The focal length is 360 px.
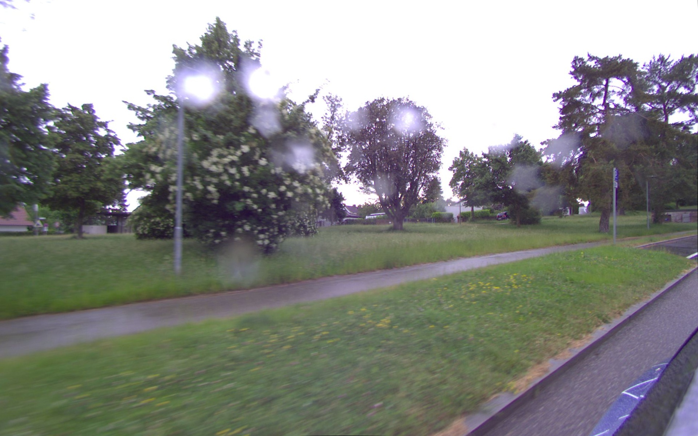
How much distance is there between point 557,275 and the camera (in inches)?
289

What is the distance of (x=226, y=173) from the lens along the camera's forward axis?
885cm

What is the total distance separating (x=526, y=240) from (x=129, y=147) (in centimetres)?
1625

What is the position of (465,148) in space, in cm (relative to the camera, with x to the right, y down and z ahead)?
(1617, -845, 4805)

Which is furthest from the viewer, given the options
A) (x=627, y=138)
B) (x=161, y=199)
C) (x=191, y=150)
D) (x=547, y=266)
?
(x=627, y=138)

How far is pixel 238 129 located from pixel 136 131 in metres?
7.52

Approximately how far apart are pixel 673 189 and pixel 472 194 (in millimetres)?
19420

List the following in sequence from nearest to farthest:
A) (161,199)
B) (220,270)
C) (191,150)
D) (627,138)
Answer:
(220,270)
(191,150)
(161,199)
(627,138)

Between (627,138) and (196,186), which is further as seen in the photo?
(627,138)

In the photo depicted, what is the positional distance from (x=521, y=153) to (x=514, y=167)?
140 centimetres

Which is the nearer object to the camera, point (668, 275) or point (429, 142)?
point (668, 275)

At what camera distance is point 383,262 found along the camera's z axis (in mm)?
9906

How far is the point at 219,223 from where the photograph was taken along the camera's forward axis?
959cm

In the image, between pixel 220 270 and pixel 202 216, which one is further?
pixel 202 216

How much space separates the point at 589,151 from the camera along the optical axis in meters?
28.0

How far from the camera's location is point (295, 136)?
9946mm

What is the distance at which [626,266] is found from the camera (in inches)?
331

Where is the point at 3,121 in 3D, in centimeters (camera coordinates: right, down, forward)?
(-1510, -392, 1597)

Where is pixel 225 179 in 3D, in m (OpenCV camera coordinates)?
(-2.91, -0.81, 8.89)

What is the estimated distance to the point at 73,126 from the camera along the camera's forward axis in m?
24.9

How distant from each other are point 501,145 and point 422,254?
103 ft

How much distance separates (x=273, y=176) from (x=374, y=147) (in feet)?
64.3

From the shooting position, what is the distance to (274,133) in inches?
358
